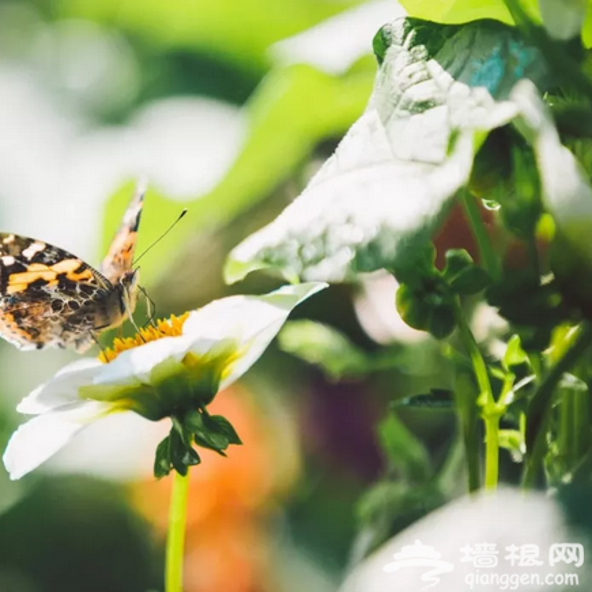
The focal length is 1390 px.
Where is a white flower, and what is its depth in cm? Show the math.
Location: (154, 373)
Endpoints: (4, 452), (323, 286)
Apparent size = √((323 − 4)² + (452 − 286)²) = 360 px
Real size ≈ 7.1 cm
Distance = focal length × real size / apparent size = 1390 × 7.1 / 360 = 27.4 cm
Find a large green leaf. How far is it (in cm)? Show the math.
Location: (399, 153)
Endpoints: (290, 278), (508, 27)
Apparent size = √((508 − 290)² + (278 − 27)²) = 332 px
Real size ≈ 5.3 cm
Distance = focal length × real size / apparent size = 1390 × 5.3 / 332 = 22.2 cm
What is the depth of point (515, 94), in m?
0.222
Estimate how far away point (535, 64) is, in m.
0.227
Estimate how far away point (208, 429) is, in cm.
26.3
